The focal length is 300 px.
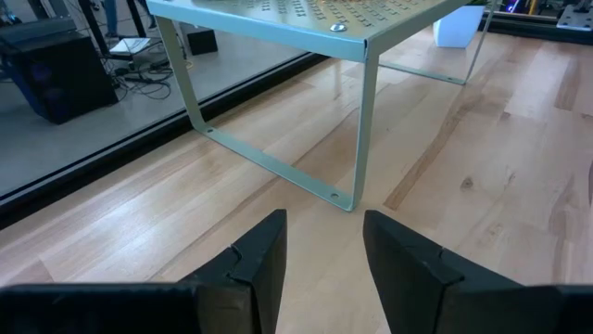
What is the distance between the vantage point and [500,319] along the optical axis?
0.044 metres

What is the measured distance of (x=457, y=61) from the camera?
18.69 inches

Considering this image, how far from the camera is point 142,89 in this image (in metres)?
2.465

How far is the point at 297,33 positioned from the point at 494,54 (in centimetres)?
47.6

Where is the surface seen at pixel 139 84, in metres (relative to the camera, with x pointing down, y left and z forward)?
(-0.724, 1.365, 2.547)

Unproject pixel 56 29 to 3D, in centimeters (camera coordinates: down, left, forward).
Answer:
(-98.8, 171.2, 209.1)

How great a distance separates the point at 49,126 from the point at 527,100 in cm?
263.8

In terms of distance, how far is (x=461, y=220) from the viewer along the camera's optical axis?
23.1 centimetres

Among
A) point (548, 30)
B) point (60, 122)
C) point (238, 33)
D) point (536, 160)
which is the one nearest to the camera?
point (238, 33)

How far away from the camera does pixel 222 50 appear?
10.238 feet

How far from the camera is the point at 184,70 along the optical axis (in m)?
0.303

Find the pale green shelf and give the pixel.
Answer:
(352, 11)

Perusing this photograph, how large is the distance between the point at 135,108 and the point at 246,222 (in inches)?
93.11

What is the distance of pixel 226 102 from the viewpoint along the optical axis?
0.378m

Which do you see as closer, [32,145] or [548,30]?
[548,30]

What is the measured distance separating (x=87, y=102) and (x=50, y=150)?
0.518m

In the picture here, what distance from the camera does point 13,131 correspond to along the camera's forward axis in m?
2.015
